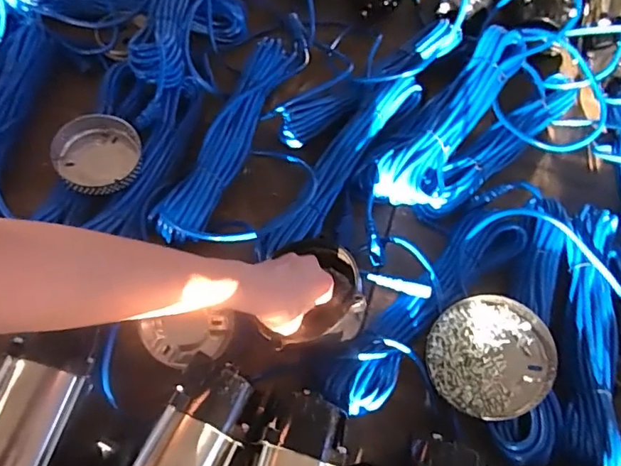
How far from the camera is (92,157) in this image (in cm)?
66.7

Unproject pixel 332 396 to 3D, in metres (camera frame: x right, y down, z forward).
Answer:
(0.025, 0.181, 0.553)

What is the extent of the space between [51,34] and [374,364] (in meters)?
0.675

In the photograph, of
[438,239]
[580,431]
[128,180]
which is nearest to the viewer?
[580,431]

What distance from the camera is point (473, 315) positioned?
23.52 inches

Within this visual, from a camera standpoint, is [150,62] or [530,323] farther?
[150,62]

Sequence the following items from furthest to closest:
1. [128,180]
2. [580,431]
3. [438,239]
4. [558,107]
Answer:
1. [558,107]
2. [438,239]
3. [128,180]
4. [580,431]

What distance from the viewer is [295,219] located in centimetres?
64.6

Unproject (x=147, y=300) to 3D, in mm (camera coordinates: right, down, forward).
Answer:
(-125, 52, 384)

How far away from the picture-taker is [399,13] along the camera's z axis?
0.962 metres

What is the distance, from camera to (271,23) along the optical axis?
892 mm

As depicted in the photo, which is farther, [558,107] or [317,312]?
[558,107]

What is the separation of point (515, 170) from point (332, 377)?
18.21 inches

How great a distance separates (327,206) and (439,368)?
248 mm

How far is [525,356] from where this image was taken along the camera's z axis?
1.933ft

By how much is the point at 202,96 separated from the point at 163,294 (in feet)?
1.436

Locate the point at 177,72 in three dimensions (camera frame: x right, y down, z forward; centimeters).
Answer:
(-18.6, -22.1, 72.6)

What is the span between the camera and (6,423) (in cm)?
47.2

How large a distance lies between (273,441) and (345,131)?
0.424 metres

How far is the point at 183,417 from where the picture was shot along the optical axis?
0.477 m

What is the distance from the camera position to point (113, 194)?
65.1cm

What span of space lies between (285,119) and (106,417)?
18.20 inches
